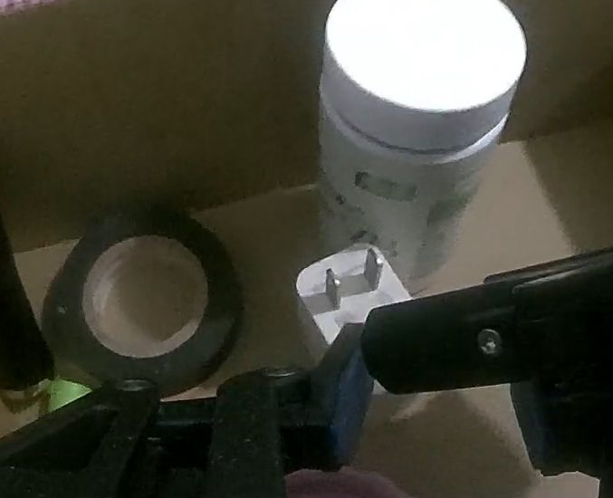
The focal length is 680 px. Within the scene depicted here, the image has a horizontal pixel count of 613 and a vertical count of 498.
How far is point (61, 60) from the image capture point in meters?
0.174

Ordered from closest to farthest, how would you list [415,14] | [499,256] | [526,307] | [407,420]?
[526,307] → [415,14] → [407,420] → [499,256]

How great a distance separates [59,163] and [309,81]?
3.32 inches

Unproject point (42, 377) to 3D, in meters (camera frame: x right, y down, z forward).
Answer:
(-0.087, 0.042, 0.208)

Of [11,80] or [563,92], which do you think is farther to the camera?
[563,92]

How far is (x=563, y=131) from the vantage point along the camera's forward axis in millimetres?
271

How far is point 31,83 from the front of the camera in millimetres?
177

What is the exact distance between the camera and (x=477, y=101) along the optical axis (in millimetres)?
150

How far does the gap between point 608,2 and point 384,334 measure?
0.161m

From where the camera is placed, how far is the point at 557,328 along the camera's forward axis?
0.084 metres

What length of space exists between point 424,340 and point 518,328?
0.070 ft

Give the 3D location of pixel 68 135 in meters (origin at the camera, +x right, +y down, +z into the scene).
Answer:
(-0.074, -0.033, 0.197)

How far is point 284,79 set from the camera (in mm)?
205

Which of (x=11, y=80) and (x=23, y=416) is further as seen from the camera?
(x=23, y=416)

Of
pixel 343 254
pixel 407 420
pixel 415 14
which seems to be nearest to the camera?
pixel 415 14

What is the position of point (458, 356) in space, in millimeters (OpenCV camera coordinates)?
(23, 17, 104)

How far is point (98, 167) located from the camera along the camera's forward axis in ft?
0.700

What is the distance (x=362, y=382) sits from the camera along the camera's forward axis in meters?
0.125

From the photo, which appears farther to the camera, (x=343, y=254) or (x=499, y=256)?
(x=499, y=256)

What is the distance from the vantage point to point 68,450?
0.286 feet

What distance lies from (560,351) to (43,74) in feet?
0.503

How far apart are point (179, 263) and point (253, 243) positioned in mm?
30

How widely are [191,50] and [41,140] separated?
5.5cm
